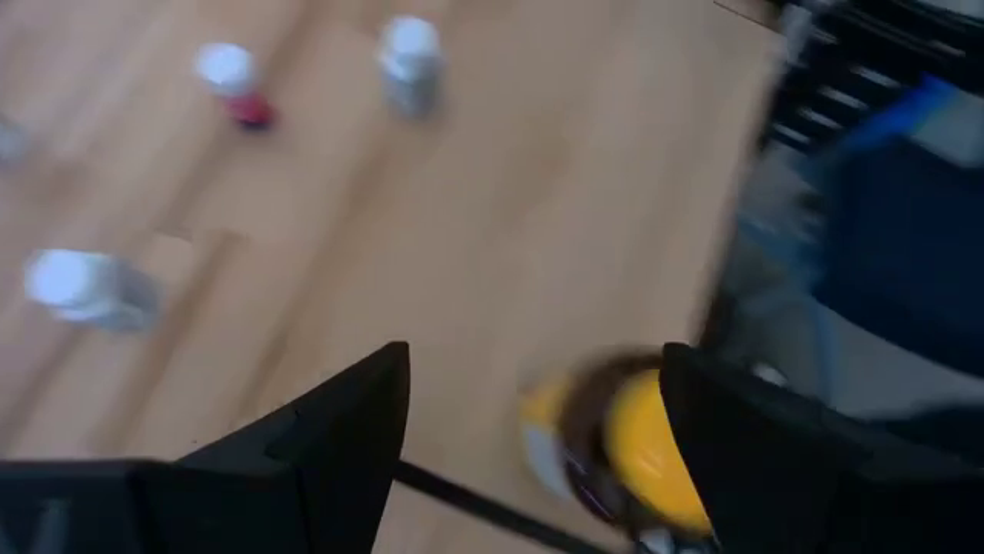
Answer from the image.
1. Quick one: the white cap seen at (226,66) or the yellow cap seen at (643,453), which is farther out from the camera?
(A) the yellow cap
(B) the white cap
B
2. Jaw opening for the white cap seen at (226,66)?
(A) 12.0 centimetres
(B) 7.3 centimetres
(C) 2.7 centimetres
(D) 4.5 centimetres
D
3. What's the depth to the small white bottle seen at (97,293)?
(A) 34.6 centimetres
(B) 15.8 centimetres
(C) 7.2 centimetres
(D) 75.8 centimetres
A
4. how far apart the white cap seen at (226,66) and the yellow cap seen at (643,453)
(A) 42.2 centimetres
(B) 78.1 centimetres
A
